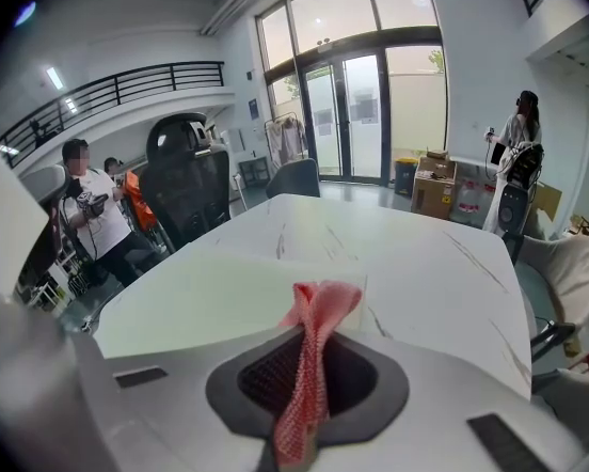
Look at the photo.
| depth reading for the board @ (213, 299) | 245 millimeters |
| depth reading for the point at (233, 207) | 3480 millimeters |
| depth reading for the point at (216, 195) | 821 millimeters |
| depth reading for the point at (355, 241) | 297 millimeters |
| depth reading for the point at (292, 147) | 3049 millimeters |
| depth reading for the point at (435, 177) | 1475 millimeters |
| distance camera to the point at (228, 214) | 940 millimeters |
| viewer distance to the point at (184, 158) | 523 millimeters |
